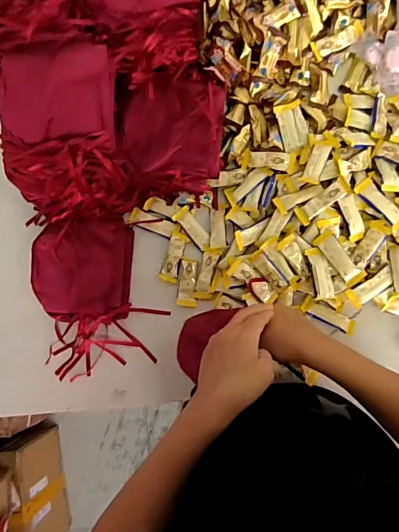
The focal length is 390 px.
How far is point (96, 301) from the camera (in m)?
0.606
